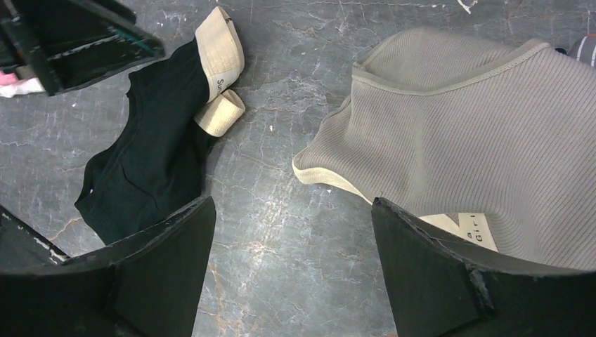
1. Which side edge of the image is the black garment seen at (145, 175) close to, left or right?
Left.
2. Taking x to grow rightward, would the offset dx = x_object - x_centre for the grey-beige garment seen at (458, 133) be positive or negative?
Positive.
